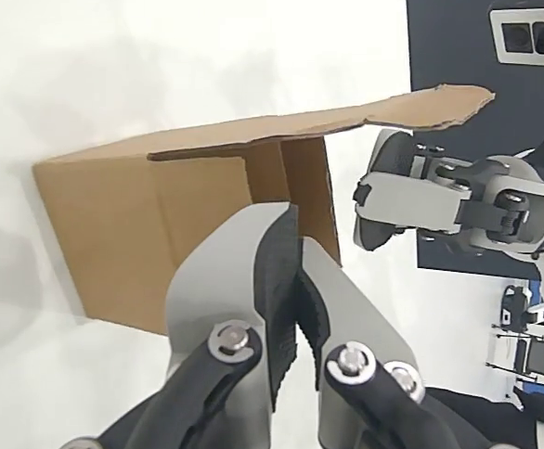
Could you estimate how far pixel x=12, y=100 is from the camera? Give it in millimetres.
199 millimetres
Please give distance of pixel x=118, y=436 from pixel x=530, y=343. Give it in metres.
6.652 metres
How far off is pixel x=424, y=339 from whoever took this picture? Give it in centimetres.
309.1 centimetres
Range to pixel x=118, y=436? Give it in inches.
3.0 inches
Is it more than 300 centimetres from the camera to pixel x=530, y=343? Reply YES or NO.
YES
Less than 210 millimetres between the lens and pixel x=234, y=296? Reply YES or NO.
YES
